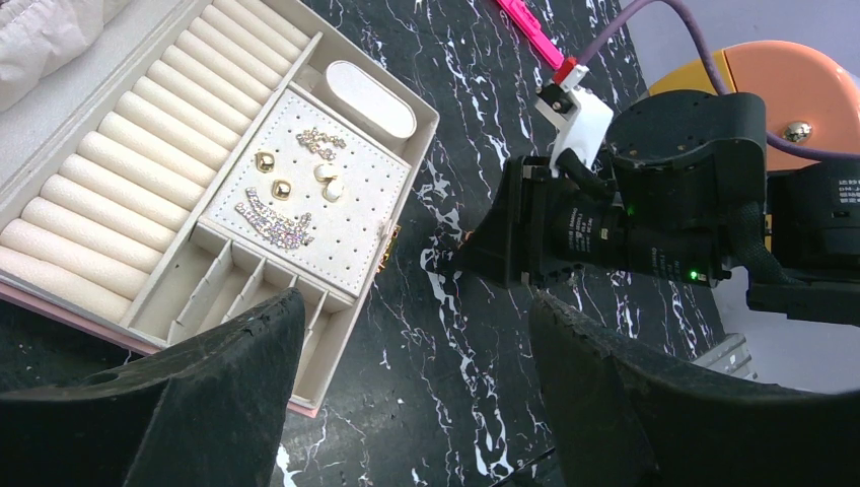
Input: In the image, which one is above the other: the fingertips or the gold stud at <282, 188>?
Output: The gold stud at <282, 188> appears above the fingertips in the image.
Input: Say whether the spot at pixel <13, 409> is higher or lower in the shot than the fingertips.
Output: In the shot, the spot at pixel <13, 409> appears lower than the fingertips.
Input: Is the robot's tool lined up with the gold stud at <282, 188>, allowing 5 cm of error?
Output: no
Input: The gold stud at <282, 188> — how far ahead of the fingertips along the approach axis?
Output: About 4.2 in along the axis.
